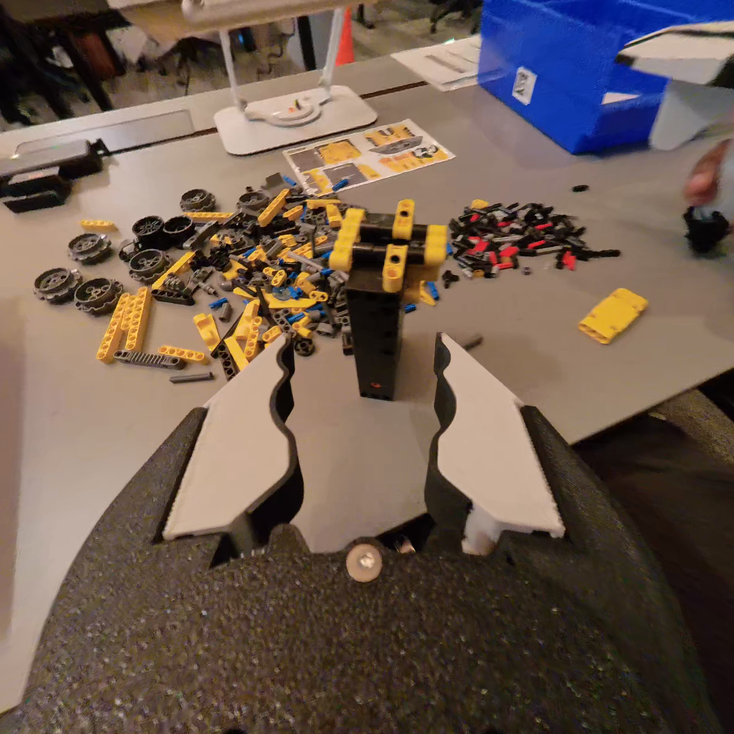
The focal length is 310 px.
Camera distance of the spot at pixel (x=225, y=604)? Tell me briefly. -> 4.7 centimetres from the camera.
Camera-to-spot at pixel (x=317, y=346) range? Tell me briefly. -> Somewhere near 24.5 centimetres.
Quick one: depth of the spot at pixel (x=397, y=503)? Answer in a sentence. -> That's 18.2 centimetres.
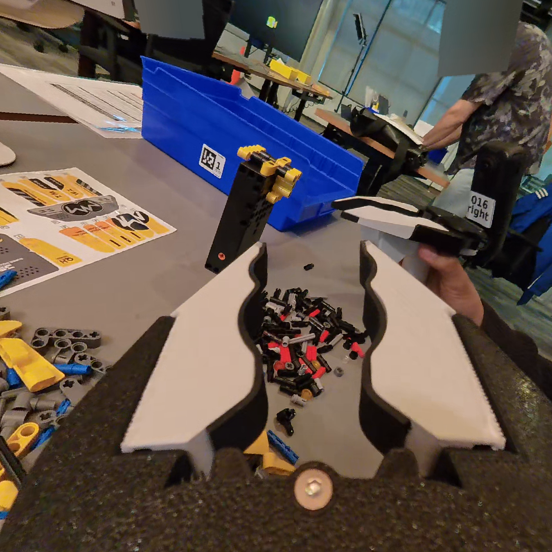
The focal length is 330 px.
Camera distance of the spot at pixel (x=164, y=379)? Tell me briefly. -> 7.8 centimetres from the camera.
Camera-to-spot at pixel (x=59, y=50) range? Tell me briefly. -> Somewhere near 342.9 centimetres.
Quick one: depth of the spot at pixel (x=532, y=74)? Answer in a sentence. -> That's 128.3 centimetres.
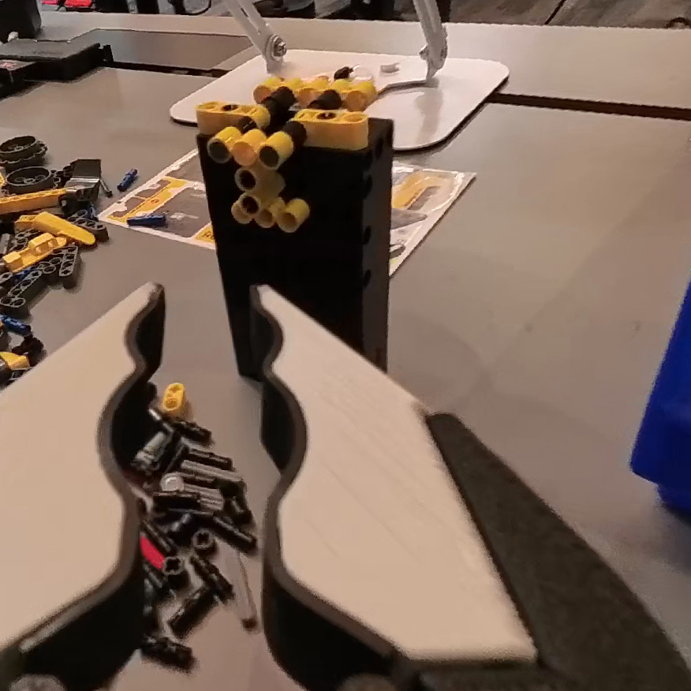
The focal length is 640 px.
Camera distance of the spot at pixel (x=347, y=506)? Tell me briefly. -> 8.2 centimetres from the camera.
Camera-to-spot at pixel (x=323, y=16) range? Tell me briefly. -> Somewhere near 312.7 centimetres.
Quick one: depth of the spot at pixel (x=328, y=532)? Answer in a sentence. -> That's 7.8 centimetres.
